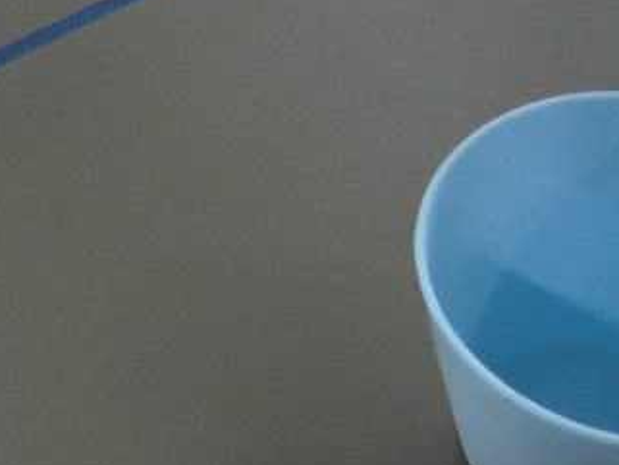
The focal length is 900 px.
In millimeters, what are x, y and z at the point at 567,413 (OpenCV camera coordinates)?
(67, 47, 234)

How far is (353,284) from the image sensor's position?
0.27m

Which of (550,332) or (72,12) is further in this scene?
(72,12)

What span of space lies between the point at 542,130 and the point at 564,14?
0.14 metres

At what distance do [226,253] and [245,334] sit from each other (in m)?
0.03

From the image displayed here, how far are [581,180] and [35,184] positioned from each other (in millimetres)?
184

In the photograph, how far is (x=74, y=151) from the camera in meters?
0.31

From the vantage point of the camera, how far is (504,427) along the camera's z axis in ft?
0.57

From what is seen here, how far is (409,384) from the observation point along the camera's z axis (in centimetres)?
24.7

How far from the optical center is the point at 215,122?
1.024 feet

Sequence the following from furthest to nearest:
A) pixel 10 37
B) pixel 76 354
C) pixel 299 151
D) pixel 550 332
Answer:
1. pixel 10 37
2. pixel 299 151
3. pixel 76 354
4. pixel 550 332

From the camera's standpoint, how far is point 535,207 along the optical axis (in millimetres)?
212

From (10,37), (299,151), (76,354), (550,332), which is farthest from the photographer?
(10,37)

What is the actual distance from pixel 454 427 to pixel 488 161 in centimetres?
7.8

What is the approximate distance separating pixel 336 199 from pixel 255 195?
2.7cm

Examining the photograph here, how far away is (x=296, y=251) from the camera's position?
0.28 m

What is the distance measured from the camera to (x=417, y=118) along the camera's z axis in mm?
303

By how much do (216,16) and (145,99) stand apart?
0.153 feet

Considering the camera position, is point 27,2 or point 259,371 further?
point 27,2

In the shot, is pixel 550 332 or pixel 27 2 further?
pixel 27 2

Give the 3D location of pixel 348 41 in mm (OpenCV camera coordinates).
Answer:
(14, -69, 328)

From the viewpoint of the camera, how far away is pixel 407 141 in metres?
0.30

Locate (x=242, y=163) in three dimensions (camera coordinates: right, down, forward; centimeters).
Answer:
(-2.3, -2.3, 30.0)
